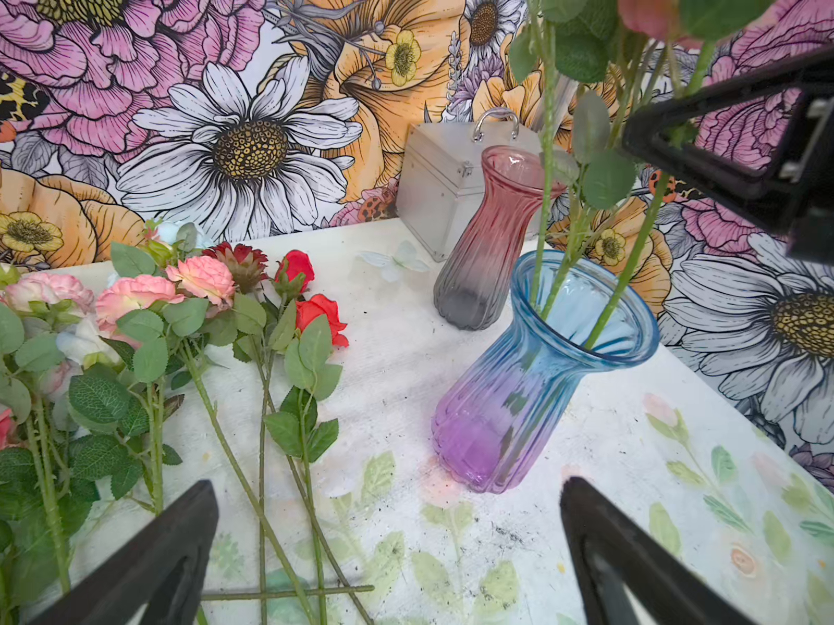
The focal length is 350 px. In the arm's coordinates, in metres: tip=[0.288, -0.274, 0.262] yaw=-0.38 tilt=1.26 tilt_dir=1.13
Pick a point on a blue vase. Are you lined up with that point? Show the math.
Blue vase: at (500, 411)
Going straight down, the gripper lands at: (340, 618)
Offset right in the picture ≈ 0.114 m
Offset up in the picture ≈ 0.116 m
Picture right, in the arm's axes = (cos(yaw), sin(yaw)) = (cos(-0.38), sin(-0.38)) = (0.929, -0.371)
Picture up, in the arm's axes = (-sin(yaw), cos(yaw)) = (0.371, 0.929)
Move = offset right × picture right + offset up × picture up = 0.114 × (0.929, -0.371) + 0.116 × (0.371, 0.929) = (0.149, 0.065) m
New position = tip + move = (0.288, -0.274) + (0.149, 0.065) = (0.437, -0.209) m
Length of the move = √(0.149² + 0.065²) = 0.163 m
Lined up (within 0.02 m)? 0.163 ≥ 0.02, so no
